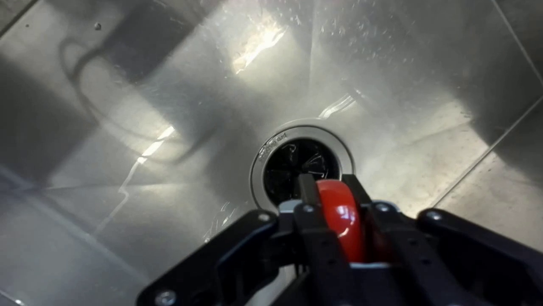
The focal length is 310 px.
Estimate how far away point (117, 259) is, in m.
0.319
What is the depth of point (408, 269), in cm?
8.6
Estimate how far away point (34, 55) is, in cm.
26.8
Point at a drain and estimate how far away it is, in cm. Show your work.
Position in the image: (304, 150)
Edges: (250, 182), (341, 141)
Size in the image = √((341 − 250)² + (182 − 141)²) = 100 px
Real size ≈ 10.9 cm
Depth = focal length × real size / size in the image = 310 × 10.9 / 100 = 33.8 cm
